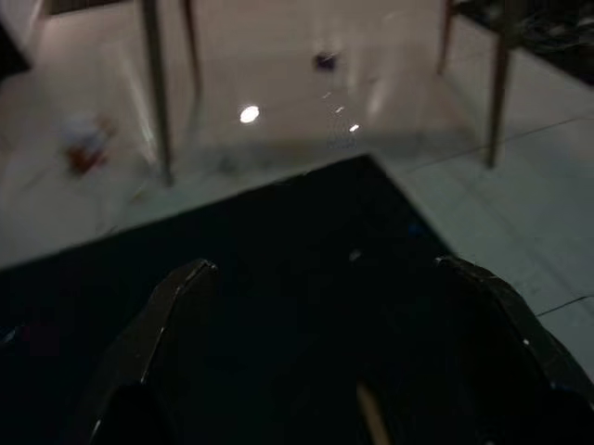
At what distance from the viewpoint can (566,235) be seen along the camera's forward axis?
3.184 ft

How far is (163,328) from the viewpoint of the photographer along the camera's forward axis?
0.240ft

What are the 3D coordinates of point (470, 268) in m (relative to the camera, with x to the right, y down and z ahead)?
(0.044, 0.012, 0.097)

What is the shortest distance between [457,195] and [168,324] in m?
1.11

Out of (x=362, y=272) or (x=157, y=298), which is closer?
(x=157, y=298)

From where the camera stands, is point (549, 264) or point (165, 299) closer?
point (165, 299)

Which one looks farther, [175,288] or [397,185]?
[397,185]

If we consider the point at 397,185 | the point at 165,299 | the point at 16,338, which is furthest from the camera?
the point at 397,185

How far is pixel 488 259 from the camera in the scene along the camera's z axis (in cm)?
94.1

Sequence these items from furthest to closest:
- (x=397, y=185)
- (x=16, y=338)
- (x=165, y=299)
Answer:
1. (x=397, y=185)
2. (x=16, y=338)
3. (x=165, y=299)

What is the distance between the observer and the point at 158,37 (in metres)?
0.91

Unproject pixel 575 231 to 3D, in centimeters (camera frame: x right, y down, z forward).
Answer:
(71.6, 2.7, 97.7)

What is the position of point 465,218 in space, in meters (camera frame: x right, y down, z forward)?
(0.447, -0.008, 1.022)

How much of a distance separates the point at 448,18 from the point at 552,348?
1.54 meters

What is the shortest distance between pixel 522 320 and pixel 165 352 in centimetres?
7.0

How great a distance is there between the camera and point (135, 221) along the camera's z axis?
3.557 ft

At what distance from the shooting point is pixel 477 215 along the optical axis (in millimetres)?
1027

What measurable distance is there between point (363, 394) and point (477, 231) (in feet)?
1.72

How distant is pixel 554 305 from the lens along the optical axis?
86.4 centimetres

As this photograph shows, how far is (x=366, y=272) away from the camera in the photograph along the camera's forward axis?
0.93 metres

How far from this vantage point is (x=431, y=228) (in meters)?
1.01

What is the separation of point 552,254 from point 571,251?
4.9 cm
